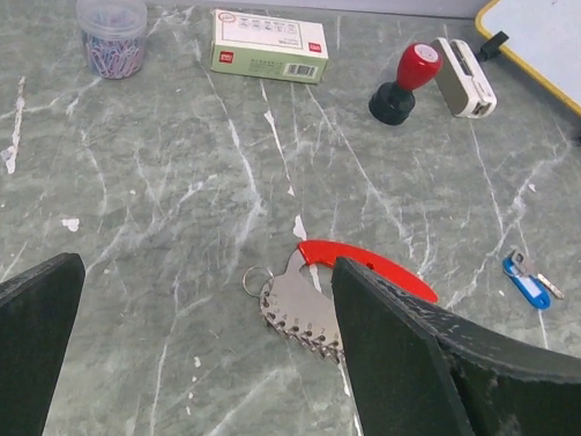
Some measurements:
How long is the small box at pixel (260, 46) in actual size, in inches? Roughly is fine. 4 in
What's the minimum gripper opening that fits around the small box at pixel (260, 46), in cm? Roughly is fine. 6 cm
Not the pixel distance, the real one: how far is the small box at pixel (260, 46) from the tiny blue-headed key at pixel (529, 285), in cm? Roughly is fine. 32 cm
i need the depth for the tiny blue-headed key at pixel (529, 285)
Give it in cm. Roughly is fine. 38 cm
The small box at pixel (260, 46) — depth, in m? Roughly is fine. 0.42 m
